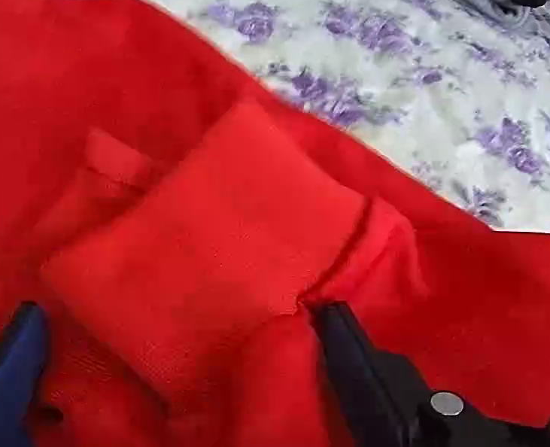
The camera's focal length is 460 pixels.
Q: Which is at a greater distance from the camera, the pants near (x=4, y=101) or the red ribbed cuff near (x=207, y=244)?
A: pants
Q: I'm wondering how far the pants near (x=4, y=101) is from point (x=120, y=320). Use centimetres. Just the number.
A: 10.6
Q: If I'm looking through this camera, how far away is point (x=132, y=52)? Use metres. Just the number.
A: 0.173
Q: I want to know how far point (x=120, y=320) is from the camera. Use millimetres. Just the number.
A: 96
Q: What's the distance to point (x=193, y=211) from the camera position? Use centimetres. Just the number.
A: 11.0
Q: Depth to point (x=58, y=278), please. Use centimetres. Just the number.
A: 9.7
